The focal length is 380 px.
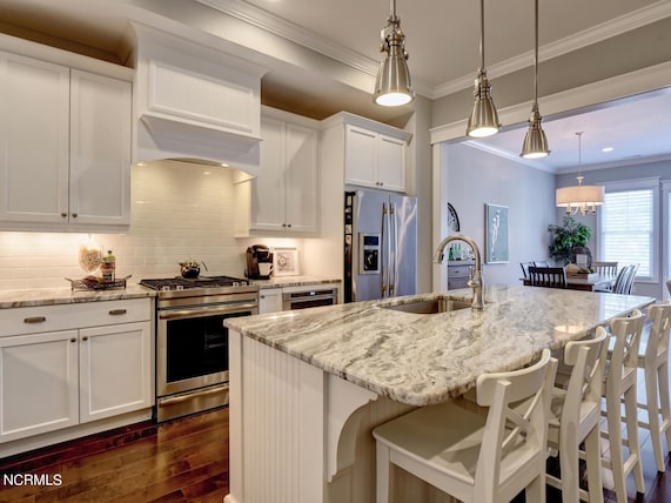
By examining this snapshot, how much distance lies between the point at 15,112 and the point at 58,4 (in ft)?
2.25

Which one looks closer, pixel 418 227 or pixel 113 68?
pixel 113 68

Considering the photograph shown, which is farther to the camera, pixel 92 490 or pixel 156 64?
pixel 156 64

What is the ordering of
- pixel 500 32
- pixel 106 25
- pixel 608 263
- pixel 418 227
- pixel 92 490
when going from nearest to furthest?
pixel 92 490
pixel 106 25
pixel 500 32
pixel 418 227
pixel 608 263

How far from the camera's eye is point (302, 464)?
1258 millimetres

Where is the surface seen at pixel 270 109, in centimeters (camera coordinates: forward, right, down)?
(327, -56, -123)

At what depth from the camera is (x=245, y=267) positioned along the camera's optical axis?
356 centimetres

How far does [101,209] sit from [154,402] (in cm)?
134

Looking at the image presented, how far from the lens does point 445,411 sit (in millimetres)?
1357

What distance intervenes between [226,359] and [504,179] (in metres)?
5.52

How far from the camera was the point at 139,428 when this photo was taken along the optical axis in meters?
2.46

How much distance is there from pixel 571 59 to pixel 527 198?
4.34 metres

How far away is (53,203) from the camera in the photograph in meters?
2.36

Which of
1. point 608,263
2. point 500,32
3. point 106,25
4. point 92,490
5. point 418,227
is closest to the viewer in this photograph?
point 92,490

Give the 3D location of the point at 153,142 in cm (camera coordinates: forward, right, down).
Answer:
(258, -125, -75)

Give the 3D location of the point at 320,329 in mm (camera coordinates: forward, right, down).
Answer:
(1477, -60, 306)

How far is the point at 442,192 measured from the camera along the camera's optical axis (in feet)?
13.2

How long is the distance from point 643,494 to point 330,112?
375 cm

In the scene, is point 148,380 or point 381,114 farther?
point 381,114

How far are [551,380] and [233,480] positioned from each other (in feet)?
4.56

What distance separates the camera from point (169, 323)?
2.54 meters

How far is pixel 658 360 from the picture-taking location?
7.04 feet

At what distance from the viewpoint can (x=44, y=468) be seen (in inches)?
79.5
